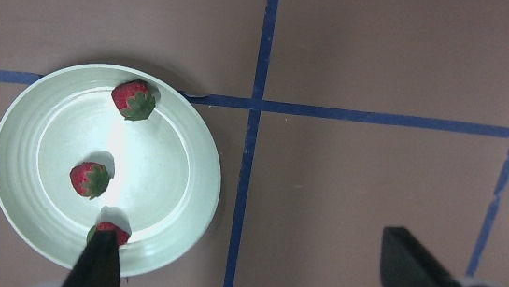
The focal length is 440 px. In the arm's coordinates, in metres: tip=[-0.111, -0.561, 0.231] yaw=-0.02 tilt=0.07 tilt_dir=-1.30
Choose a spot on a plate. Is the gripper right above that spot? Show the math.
Plate: at (63, 122)
Going straight down, the gripper lands at: (231, 103)
Offset right in the image ≈ -0.146 m
Offset up in the image ≈ -0.013 m
Image right, in the arm's axes = (cos(yaw), sin(yaw)) = (cos(-0.02), sin(-0.02)) = (1.000, -0.020)
Image up, in the arm's axes = (-sin(yaw), cos(yaw)) = (0.020, 1.000)
Move = offset right · image right + offset up · image up = -0.146 · (1.000, -0.020) + (-0.013) · (0.020, 1.000) = (-0.146, -0.010) m
New position = tip + move = (-0.111, -0.561) + (-0.146, -0.010) = (-0.257, -0.571) m
Distance to move = √((-0.146)² + (-0.010)²) = 0.146 m
Lined up (within 0.02 m)? 0.146 ≥ 0.02, so no
